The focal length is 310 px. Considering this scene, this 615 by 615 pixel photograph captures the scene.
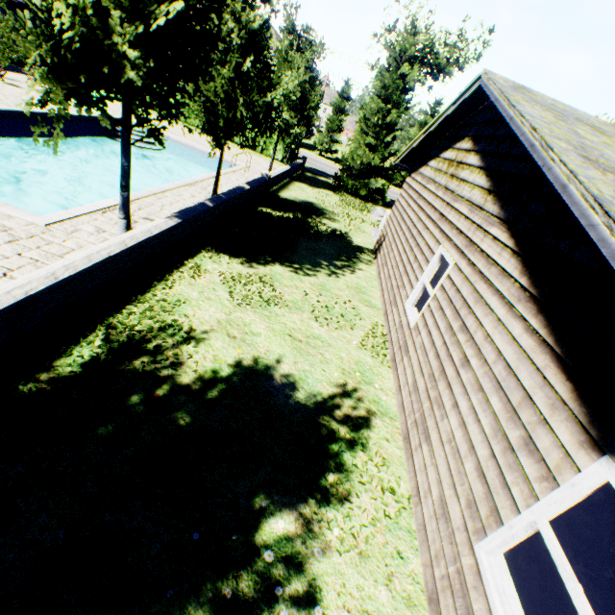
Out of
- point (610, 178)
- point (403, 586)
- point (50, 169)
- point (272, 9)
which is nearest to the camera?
point (610, 178)

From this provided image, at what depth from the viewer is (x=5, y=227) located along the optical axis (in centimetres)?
619

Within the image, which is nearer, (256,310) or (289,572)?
(289,572)

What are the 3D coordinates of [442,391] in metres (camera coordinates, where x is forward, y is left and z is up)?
(4.53, -1.99, -1.24)

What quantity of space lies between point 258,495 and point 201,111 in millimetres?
11537

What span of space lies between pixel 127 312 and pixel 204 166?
17.5m

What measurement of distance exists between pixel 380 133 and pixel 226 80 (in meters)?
14.2

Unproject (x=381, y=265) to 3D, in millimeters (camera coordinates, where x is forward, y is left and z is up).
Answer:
(11156, -2667, 1517)

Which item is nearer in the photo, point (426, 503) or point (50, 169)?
point (426, 503)

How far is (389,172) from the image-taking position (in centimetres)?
2225

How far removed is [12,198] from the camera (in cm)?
1138

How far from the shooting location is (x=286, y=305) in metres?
7.34

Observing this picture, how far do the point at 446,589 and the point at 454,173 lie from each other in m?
7.75

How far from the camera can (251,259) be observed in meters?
8.64

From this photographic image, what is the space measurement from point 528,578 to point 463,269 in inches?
171

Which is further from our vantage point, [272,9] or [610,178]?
[272,9]

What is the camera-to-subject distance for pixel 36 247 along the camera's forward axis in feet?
19.7

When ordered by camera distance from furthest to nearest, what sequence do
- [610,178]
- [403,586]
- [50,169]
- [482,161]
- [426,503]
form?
[50,169] > [482,161] > [426,503] > [403,586] > [610,178]

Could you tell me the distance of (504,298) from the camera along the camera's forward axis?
3.95 metres

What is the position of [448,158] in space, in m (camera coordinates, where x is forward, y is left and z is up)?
(8.26, -3.78, 4.01)

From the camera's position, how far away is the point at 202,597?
9.18ft

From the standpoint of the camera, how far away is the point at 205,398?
452 cm

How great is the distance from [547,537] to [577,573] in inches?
126
